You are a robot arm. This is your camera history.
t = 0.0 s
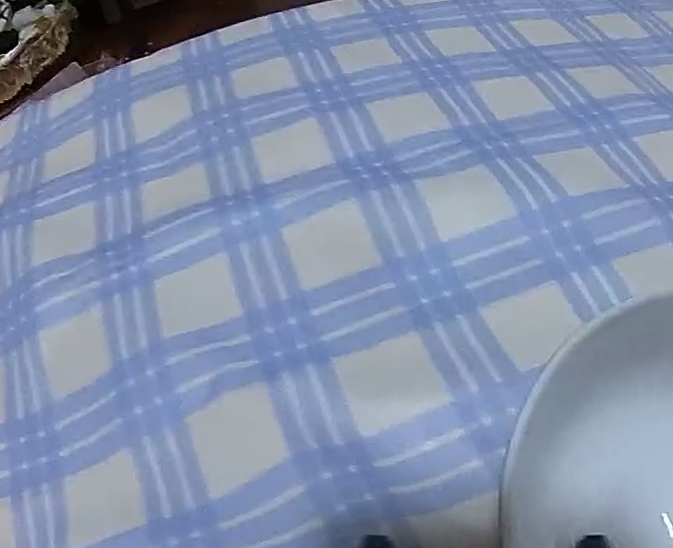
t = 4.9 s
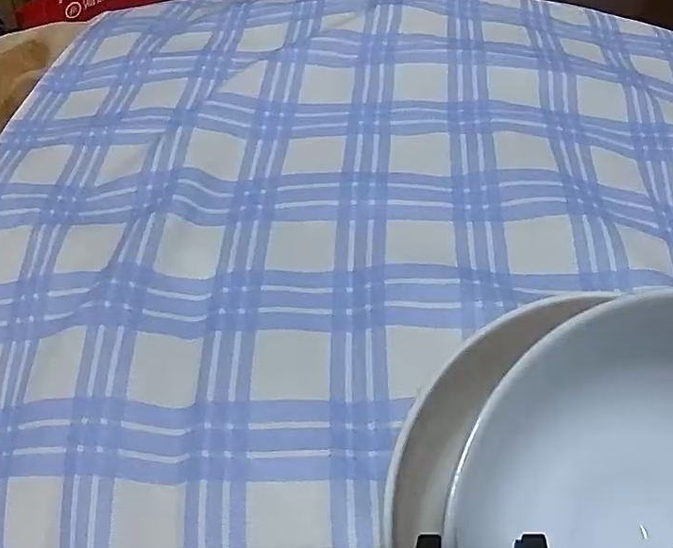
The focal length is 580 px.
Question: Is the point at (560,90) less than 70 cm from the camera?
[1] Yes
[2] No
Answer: 1

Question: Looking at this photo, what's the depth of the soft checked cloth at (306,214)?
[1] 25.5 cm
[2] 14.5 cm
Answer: 1

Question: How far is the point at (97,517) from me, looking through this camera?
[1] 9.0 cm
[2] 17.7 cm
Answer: 2

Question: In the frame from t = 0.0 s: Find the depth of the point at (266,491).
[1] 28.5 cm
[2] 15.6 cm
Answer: 2

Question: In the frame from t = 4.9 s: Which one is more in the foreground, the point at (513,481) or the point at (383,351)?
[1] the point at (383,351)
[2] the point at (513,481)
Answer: 2

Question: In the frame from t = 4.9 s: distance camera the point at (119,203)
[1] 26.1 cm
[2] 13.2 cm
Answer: 1

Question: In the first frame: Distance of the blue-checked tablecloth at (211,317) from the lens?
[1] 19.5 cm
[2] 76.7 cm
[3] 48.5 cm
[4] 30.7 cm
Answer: 1

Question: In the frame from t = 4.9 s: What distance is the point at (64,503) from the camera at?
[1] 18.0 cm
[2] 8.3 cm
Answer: 1

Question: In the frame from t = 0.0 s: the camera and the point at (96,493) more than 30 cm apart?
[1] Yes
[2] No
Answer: 2

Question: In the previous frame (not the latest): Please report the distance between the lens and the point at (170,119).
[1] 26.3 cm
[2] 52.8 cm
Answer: 1

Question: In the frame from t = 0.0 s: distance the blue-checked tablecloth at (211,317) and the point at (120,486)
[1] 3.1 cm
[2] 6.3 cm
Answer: 2

